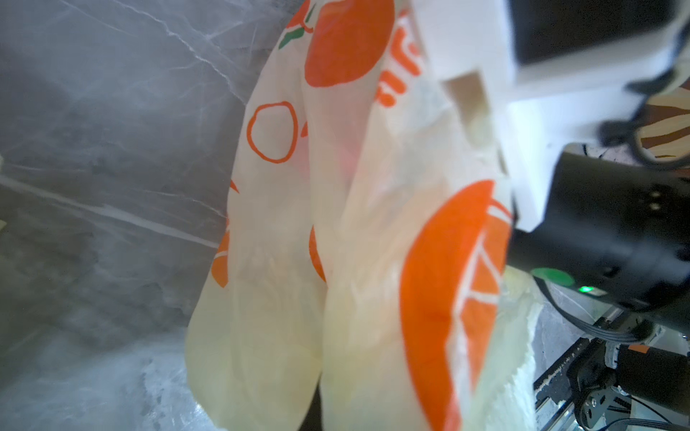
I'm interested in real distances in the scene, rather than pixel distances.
how far away is the spot at pixel (x=239, y=28) from the spot at pixel (x=170, y=160) about 100 millimetres
Estimate depth: the spot at pixel (x=68, y=208). about 127 millimetres
What is the Euclidean distance between the spot at pixel (x=584, y=351) and the spot at pixel (x=73, y=204)? about 531 millimetres
